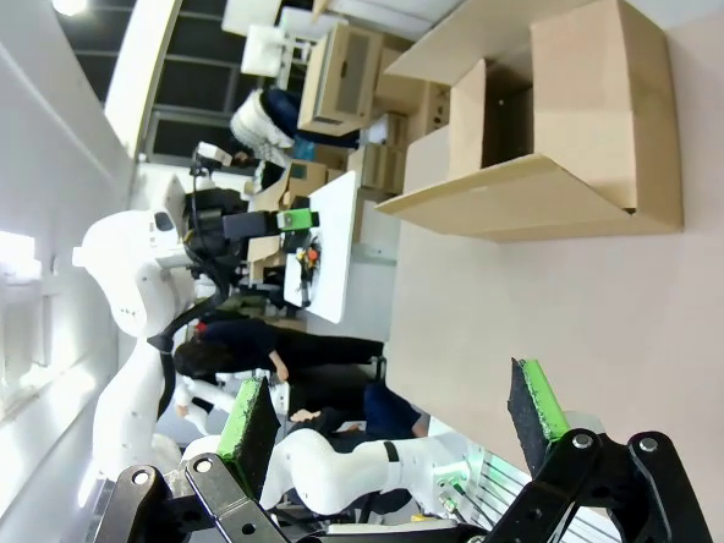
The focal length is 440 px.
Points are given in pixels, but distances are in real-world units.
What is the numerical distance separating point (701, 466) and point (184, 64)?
5.462m

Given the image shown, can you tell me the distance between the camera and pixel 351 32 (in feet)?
6.567

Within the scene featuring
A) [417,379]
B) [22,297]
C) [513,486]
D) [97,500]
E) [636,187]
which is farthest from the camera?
[97,500]

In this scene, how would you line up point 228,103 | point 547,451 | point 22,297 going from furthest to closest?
point 228,103, point 22,297, point 547,451

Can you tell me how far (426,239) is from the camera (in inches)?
37.48

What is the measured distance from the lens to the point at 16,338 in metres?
2.159

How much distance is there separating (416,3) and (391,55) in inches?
28.04

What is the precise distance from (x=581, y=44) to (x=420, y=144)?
639 millimetres

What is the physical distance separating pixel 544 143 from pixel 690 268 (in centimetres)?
20.9

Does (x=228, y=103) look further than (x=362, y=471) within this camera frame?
Yes

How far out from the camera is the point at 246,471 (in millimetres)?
105

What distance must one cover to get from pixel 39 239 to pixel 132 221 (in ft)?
9.414

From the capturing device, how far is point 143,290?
57.9 centimetres

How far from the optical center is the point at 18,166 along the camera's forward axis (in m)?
2.163

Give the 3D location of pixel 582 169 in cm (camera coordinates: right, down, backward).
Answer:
(22.1, -10.3, -40.2)

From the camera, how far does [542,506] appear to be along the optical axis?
7.4cm

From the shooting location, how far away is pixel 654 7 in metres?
0.445

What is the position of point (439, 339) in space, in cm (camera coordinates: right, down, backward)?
(15.2, 13.3, -85.8)

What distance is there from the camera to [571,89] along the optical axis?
16.02 inches

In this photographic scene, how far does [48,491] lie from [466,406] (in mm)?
3128

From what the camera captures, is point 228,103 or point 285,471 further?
point 228,103

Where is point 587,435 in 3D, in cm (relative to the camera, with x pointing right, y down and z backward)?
(5.5, 4.0, -9.4)
